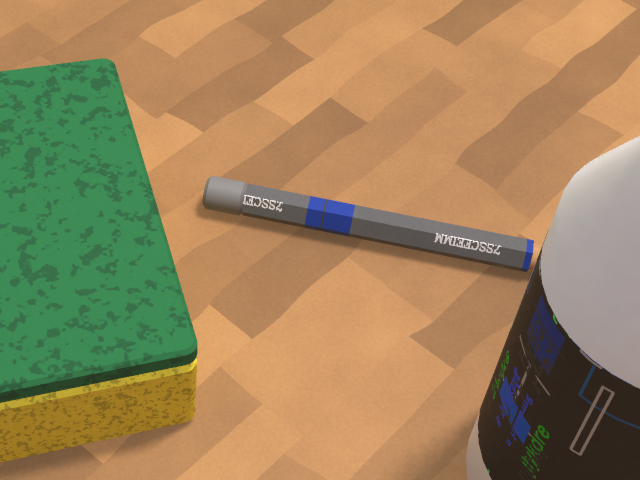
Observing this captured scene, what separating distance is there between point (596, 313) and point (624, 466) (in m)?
0.040

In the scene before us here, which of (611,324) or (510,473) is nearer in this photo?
(611,324)

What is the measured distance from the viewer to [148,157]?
0.343 m

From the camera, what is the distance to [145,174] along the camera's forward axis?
29.5 cm

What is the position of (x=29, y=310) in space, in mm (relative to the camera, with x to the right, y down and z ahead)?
(-67, 16, 264)

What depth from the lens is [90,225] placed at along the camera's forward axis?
0.925 ft

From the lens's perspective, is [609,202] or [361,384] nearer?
[609,202]

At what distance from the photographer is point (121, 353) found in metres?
0.259

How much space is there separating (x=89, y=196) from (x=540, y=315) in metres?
0.121

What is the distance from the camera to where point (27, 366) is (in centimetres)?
25.4

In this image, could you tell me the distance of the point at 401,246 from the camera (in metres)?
0.328

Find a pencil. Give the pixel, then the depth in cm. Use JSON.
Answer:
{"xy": [370, 224], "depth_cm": 32.3}

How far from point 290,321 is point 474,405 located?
0.176ft

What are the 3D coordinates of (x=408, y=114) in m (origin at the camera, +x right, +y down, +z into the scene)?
(0.028, -0.040, 0.366)

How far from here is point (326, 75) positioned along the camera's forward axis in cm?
37.4

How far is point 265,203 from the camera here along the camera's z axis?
12.77 inches

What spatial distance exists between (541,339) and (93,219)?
117 mm

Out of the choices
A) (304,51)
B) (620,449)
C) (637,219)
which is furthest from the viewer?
(304,51)
